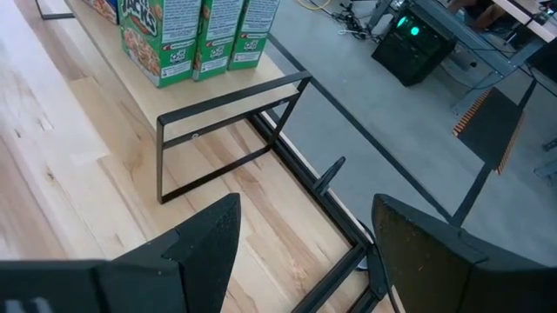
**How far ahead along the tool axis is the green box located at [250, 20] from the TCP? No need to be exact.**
About 24 centimetres.

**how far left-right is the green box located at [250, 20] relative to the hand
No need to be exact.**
5 centimetres to the left, more or less.

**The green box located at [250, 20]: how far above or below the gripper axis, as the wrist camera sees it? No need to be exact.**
9 centimetres up in the wrist view.

